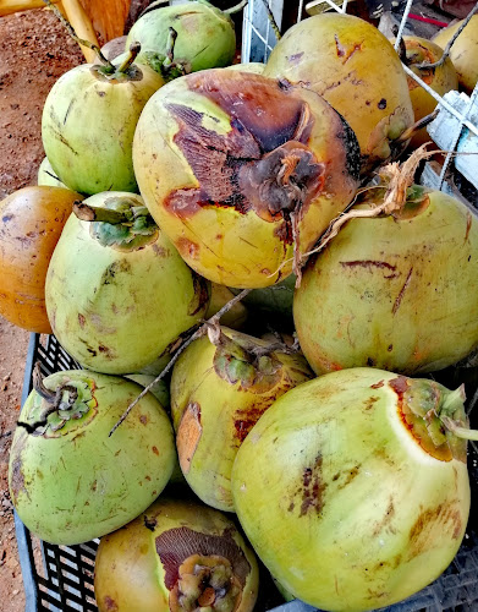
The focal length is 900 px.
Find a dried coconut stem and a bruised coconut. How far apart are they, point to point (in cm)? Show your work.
Dried coconut stem: pixel (386, 207), depth ≈ 75.1 cm
Bruised coconut: pixel (243, 173), depth ≈ 72.6 cm
Offset in the image plane ≈ 12.2 cm
Depth offset = 75.1 − 72.6 = 2.5 cm
Distance = √(offset in the image plane² + depth offset²) = √(12.2² + 2.5²) = 12.5 cm
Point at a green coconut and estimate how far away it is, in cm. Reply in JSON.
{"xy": [225, 404], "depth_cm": 86.2}
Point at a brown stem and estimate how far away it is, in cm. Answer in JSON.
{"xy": [181, 350], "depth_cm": 88.8}
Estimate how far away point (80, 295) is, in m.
0.853
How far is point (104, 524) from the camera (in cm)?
89.0
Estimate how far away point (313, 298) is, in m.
0.823
